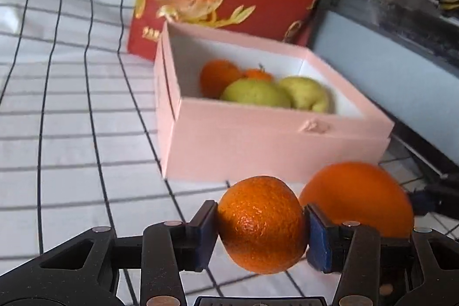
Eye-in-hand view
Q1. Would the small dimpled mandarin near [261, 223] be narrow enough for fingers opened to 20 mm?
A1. no

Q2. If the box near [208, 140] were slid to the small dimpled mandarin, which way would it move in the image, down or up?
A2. down

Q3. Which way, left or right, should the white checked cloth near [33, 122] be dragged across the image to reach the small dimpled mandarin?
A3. right

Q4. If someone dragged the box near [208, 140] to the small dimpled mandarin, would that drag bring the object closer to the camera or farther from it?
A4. closer

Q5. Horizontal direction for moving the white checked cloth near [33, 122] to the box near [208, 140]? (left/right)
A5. right

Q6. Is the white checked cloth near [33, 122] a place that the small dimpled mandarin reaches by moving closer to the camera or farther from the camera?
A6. farther

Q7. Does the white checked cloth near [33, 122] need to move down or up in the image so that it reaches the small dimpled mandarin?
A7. down

